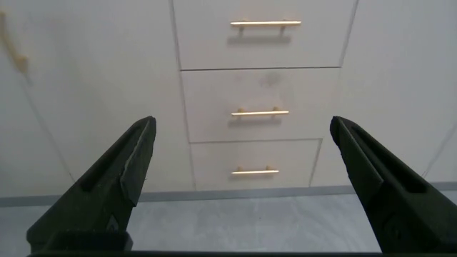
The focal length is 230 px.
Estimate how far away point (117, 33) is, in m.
0.541
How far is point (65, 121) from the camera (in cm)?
68.0
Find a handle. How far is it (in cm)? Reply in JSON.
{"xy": [19, 59], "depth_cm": 56.8}
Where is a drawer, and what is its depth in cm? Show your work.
Pixel: (219, 46)
Endpoints: (177, 34), (348, 34)
Apparent span = 348 - 177 = 171 px
Physical span ≈ 42.3 cm
Distance from the camera = focal length × physical span / apparent span = 230 × 42.3 / 171 = 56.9 cm
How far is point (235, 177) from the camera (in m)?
0.854
